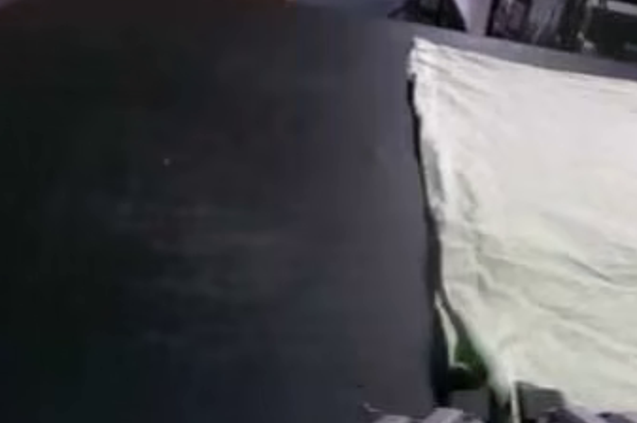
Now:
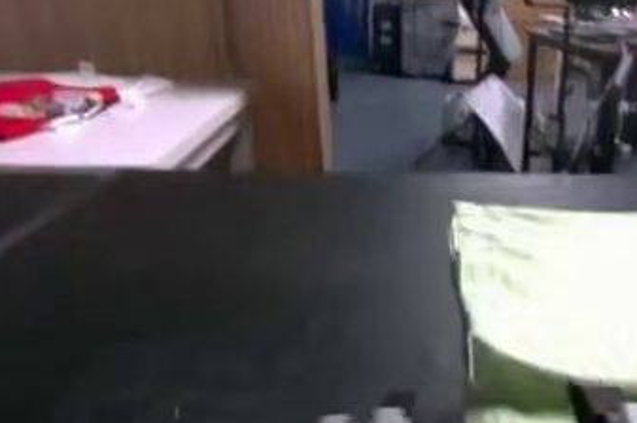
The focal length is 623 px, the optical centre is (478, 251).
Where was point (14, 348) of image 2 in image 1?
[17, 93]
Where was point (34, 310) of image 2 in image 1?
[30, 67]
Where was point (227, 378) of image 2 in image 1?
[207, 142]
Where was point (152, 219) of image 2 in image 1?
[128, 11]
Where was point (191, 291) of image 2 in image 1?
[171, 76]
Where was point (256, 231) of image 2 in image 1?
[227, 38]
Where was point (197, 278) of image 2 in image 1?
[176, 66]
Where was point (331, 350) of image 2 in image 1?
[294, 137]
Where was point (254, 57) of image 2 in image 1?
out of view
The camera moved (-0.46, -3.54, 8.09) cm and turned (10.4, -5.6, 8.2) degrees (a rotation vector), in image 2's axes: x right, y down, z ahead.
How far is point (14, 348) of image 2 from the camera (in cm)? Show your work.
Match in image 1: (17, 93)
Lens distortion: too large to triangulate
Estimated depth: about 30.6 cm
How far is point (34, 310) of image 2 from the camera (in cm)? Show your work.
Match in image 1: (30, 67)
Lens distortion: too large to triangulate
Estimated depth: about 33.9 cm
